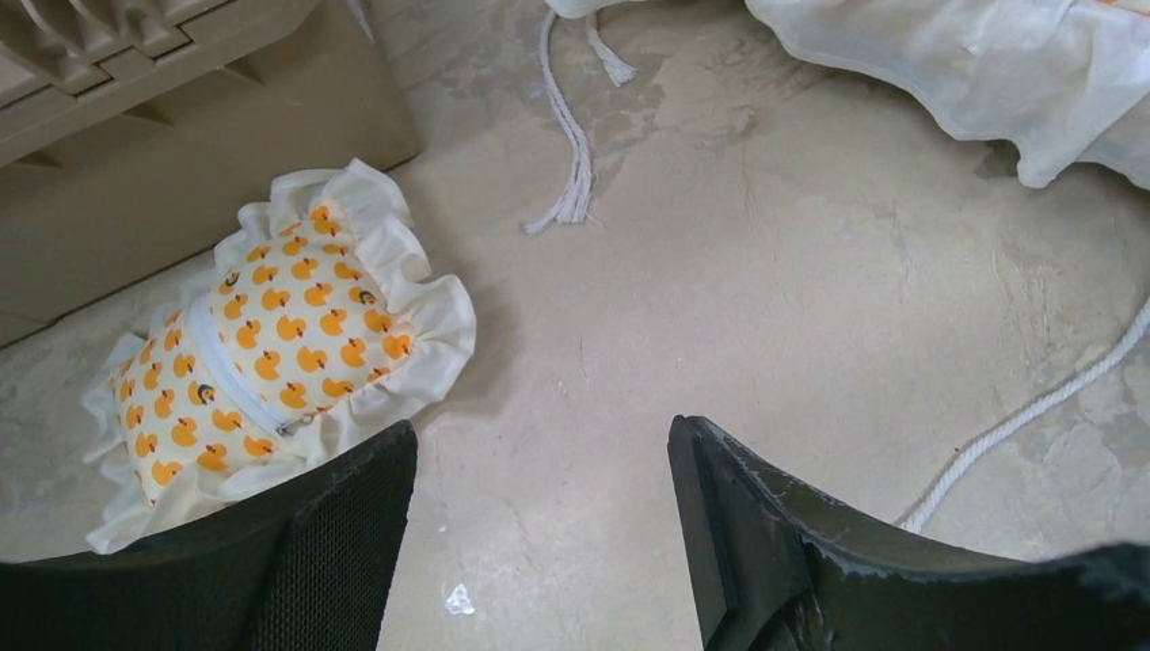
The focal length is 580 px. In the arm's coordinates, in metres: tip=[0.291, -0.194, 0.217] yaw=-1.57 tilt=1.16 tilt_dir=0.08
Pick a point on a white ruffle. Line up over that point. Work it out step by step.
White ruffle: pixel (433, 304)
Going straight down, the gripper lands at: (630, 478)
Offset right in the picture ≈ -0.107 m
Offset up in the picture ≈ 0.095 m
Picture right, in the arm's axes = (cos(yaw), sin(yaw)) = (cos(-1.57), sin(-1.57)) = (0.001, -1.000)
Picture up, in the arm's axes = (-sin(yaw), cos(yaw)) = (1.000, 0.001)
Move = offset right × picture right + offset up × picture up = -0.107 × (0.001, -1.000) + 0.095 × (1.000, 0.001) = (0.095, 0.107) m
Target = tip + move = (0.291, -0.194) + (0.095, 0.107) = (0.386, -0.087) m
Length of the move = √(0.095² + 0.107²) = 0.143 m
Lined up already (within 0.02 m)? 0.143 ≥ 0.02, so no
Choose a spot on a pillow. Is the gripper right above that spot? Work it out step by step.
Pillow: pixel (305, 346)
Going straight down, the gripper lands at: (630, 478)
Offset right in the picture ≈ -0.175 m
Offset up in the picture ≈ 0.069 m
Picture right, in the arm's axes = (cos(yaw), sin(yaw)) = (cos(-1.57), sin(-1.57)) = (0.001, -1.000)
Picture up, in the arm's axes = (-sin(yaw), cos(yaw)) = (1.000, 0.001)
Move = offset right × picture right + offset up × picture up = -0.175 × (0.001, -1.000) + 0.069 × (1.000, 0.001) = (0.069, 0.175) m
Target = tip + move = (0.291, -0.194) + (0.069, 0.175) = (0.360, -0.019) m
Length of the move = √(0.069² + 0.175²) = 0.188 m
Lined up (within 0.02 m)? 0.188 ≥ 0.02, so no
